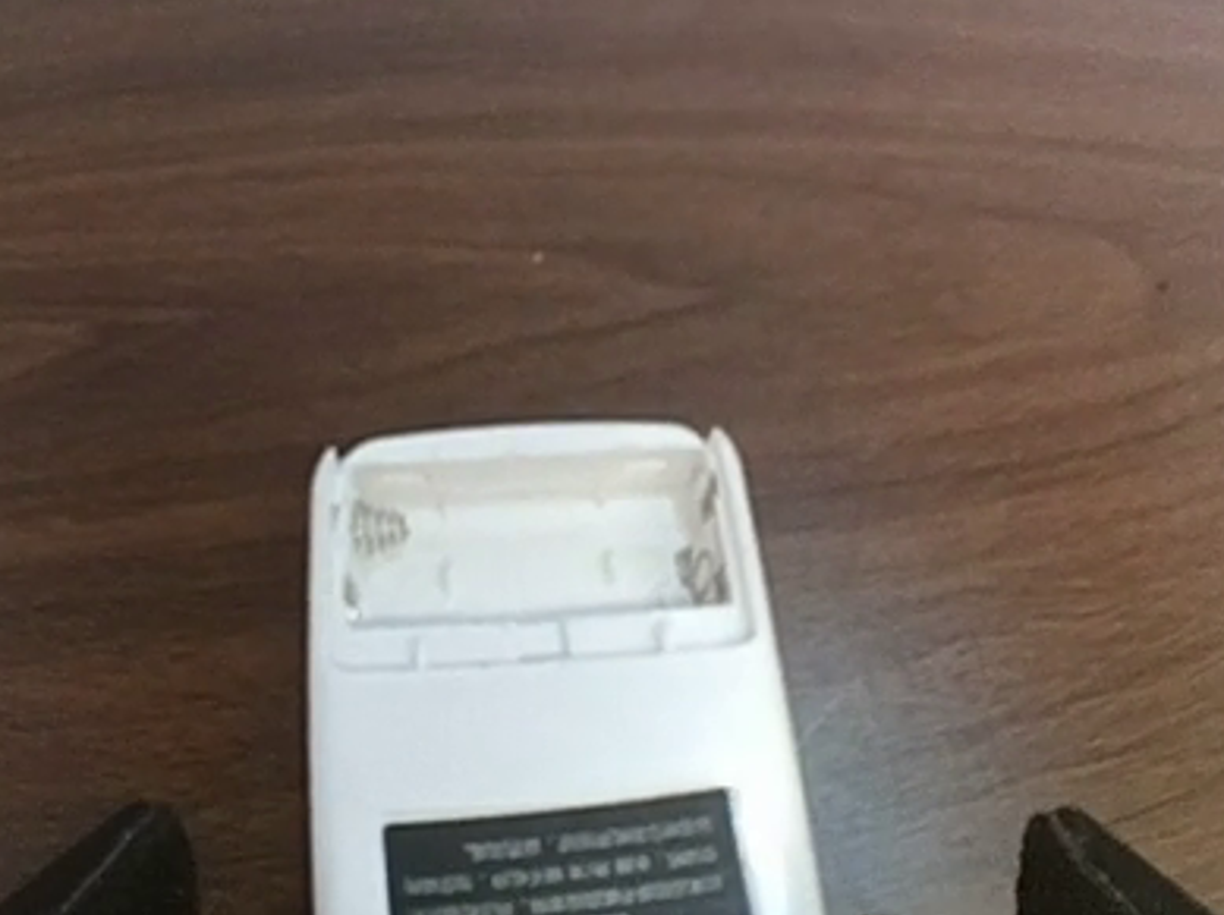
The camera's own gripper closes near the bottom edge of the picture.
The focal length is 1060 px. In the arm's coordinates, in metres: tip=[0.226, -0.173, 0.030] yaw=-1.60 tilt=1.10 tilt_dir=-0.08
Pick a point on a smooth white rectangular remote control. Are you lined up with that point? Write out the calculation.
Smooth white rectangular remote control: at (561, 831)
Where the gripper would land, going straight down: (598, 886)
Error right in the image ≈ -0.004 m
Error up in the image ≈ 0.006 m
Image right, in the arm's axes = (cos(yaw), sin(yaw)) = (cos(-1.60), sin(-1.60)) = (-0.029, -1.000)
Image up, in the arm's axes = (-sin(yaw), cos(yaw)) = (1.000, -0.029)
Move = error right × image right + error up × image up = -0.004 × (-0.029, -1.000) + 0.006 × (1.000, -0.029) = (0.006, 0.004) m
New position = tip + move = (0.226, -0.173) + (0.006, 0.004) = (0.232, -0.169) m
Distance to move = √(0.006² + 0.004²) = 0.007 m
Lined up (within 0.02 m)? 0.007 < 0.02, so yes
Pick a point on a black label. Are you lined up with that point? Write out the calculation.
Black label: at (634, 878)
Where the gripper would land, going straight down: (598, 886)
Error right in the image ≈ 0.003 m
Error up in the image ≈ 0.001 m
Image right, in the arm's axes = (cos(yaw), sin(yaw)) = (cos(-1.60), sin(-1.60)) = (-0.029, -1.000)
Image up, in the arm's axes = (-sin(yaw), cos(yaw)) = (1.000, -0.029)
Move = error right × image right + error up × image up = 0.003 × (-0.029, -1.000) + 0.001 × (1.000, -0.029) = (0.001, -0.003) m
New position = tip + move = (0.226, -0.173) + (0.001, -0.003) = (0.227, -0.176) m
Distance to move = √(0.001² + (-0.003)²) = 0.003 m
Lined up (within 0.02 m)? 0.003 < 0.02, so yes
